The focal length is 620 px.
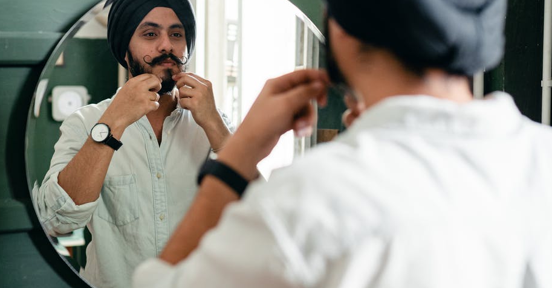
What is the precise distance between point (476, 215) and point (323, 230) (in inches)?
5.1

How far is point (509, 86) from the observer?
4.35ft

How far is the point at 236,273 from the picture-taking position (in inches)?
19.0

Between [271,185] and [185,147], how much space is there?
612 mm

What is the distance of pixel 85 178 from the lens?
3.37 feet

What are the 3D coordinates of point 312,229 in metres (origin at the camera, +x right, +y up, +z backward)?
(0.03, -0.06, -0.46)

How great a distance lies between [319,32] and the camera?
120cm

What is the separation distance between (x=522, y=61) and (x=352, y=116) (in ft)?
2.43

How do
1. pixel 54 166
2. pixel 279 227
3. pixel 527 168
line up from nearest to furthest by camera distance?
pixel 279 227 → pixel 527 168 → pixel 54 166

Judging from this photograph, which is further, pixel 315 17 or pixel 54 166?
pixel 315 17

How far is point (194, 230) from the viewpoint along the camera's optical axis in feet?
2.06

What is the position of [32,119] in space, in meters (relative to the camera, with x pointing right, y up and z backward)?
(-0.40, 0.04, -1.02)

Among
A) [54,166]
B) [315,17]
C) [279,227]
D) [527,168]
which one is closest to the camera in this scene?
[279,227]

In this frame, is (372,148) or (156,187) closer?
(372,148)

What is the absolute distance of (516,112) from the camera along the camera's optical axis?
23.1 inches

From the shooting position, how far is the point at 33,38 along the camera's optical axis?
3.38ft

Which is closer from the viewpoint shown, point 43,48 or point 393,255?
point 393,255

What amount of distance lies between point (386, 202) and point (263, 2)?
739mm

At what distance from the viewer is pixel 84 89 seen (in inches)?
41.0

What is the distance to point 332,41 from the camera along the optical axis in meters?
0.60

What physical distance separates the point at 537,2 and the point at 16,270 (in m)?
1.16

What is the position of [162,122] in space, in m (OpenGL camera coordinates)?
(-0.20, 0.04, -1.07)

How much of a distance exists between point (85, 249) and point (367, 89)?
67cm
